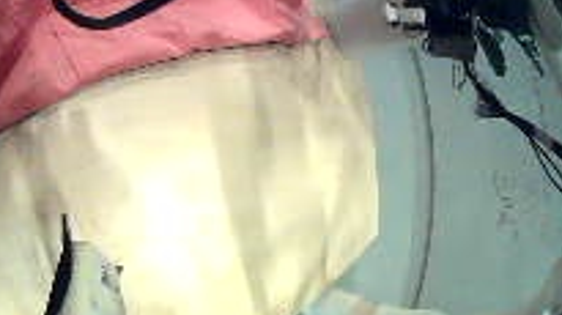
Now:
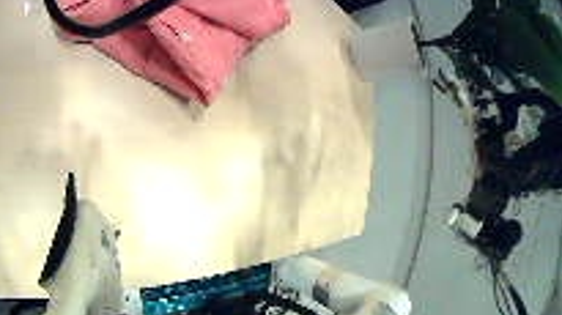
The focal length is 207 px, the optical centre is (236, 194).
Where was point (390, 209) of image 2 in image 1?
[395, 188]
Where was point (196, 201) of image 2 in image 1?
[188, 310]
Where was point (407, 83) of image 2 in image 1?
[386, 50]
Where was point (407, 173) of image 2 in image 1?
[405, 148]
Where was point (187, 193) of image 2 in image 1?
[174, 307]
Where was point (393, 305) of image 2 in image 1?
out of view
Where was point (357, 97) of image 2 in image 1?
[349, 83]
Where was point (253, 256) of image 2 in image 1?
out of view
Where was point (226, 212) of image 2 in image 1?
[231, 302]
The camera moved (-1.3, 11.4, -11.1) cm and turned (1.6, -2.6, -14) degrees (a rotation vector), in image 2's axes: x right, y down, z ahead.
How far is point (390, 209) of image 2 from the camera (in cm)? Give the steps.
In image 1: (395, 188)
Lens distortion: too large to triangulate
Depth ≈ 95.8 cm
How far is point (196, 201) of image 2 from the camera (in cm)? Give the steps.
In image 1: (188, 310)
Lens distortion: too large to triangulate
Depth ≈ 32.9 cm
